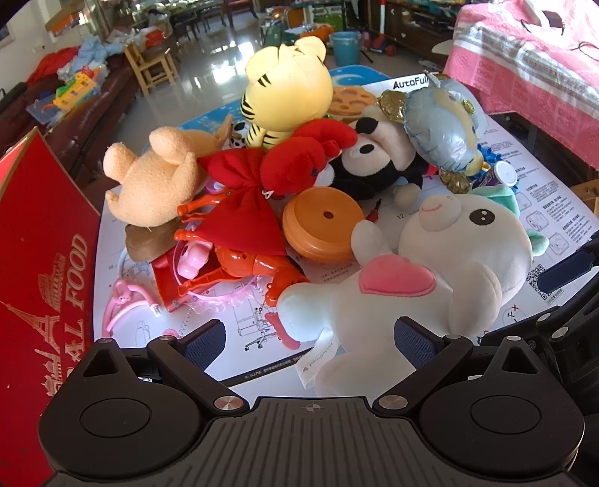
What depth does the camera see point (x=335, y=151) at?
10.7 in

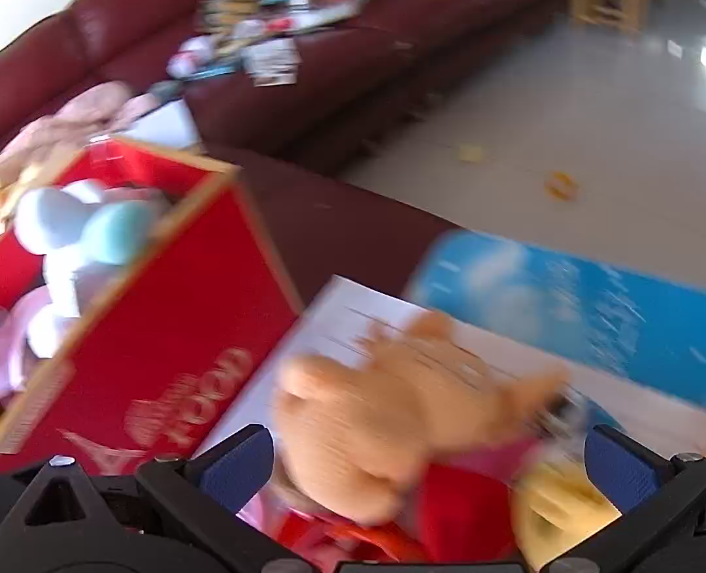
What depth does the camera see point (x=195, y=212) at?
14.9 in

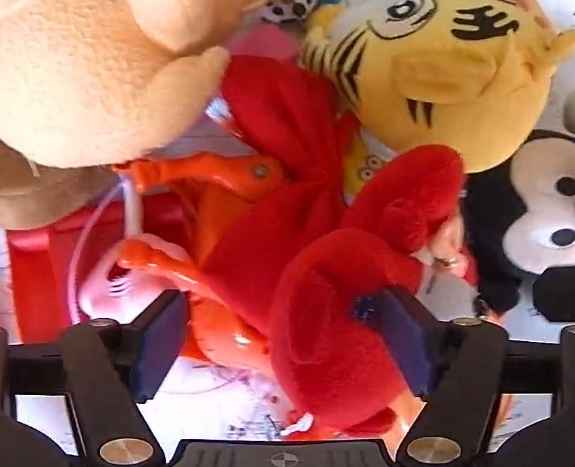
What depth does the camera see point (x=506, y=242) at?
10.8 in

